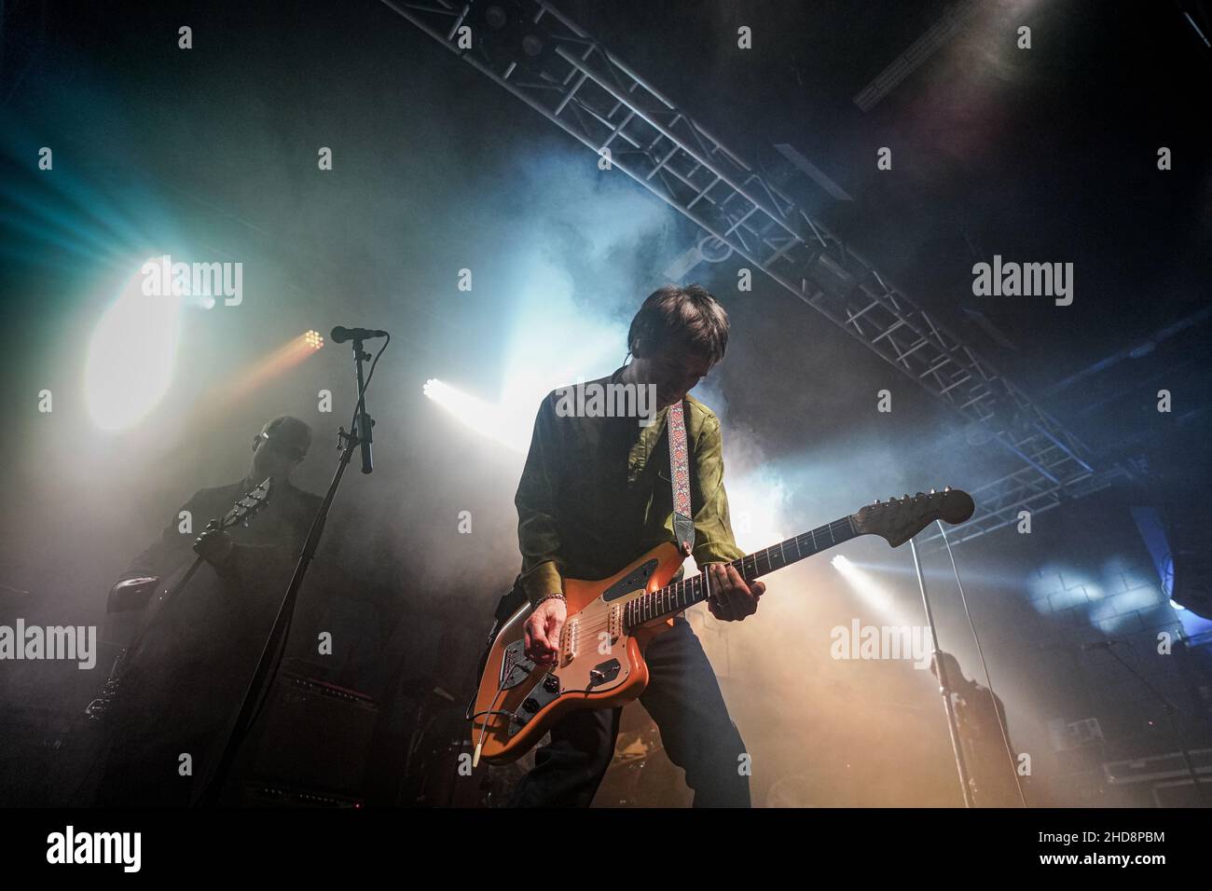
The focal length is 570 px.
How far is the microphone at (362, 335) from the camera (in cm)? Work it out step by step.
Edge pixels: (329, 335), (388, 335)
Real span across the line of sight ≈ 39.4 cm
Span in the image = 388 - 329 = 59 px
Depth = focal length · real span / span in the image = 570 · 39.4 / 59 = 380.6 cm
